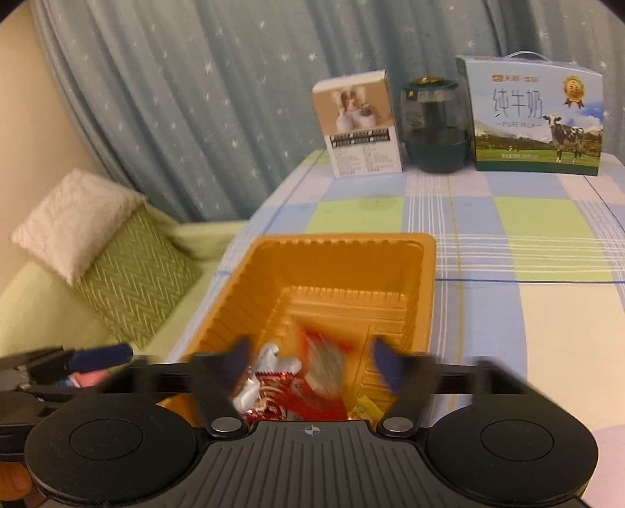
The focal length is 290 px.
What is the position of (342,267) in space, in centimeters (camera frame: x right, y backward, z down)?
(3.4, -32.7, -0.3)

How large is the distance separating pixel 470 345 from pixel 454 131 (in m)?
0.360

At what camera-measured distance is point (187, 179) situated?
100.3 cm

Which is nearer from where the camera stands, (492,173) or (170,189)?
(492,173)

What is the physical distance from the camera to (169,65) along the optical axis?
70.2 centimetres

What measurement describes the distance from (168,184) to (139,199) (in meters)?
0.203

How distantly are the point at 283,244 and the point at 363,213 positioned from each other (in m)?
0.164

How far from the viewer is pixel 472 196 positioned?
15.61 inches

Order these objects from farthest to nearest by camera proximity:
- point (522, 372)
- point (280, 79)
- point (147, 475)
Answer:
point (280, 79) → point (522, 372) → point (147, 475)

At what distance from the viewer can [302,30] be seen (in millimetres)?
522

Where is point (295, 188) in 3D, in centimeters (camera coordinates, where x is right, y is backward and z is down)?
(-3.4, -57.9, -16.7)

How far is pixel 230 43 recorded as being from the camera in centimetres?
59.0

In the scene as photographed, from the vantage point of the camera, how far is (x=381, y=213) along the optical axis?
1.411ft

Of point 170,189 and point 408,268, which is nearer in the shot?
point 408,268

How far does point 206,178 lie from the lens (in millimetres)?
1005

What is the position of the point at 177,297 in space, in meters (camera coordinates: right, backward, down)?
(-0.485, -0.977, 0.097)

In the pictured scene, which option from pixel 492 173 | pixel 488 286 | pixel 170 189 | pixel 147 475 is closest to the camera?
pixel 147 475

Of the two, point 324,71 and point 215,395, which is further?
point 324,71

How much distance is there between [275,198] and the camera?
571mm

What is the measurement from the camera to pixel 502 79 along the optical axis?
31.3cm

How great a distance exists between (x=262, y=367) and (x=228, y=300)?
8.2 cm

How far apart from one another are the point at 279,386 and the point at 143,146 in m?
1.129

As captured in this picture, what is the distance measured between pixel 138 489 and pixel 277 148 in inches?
35.00
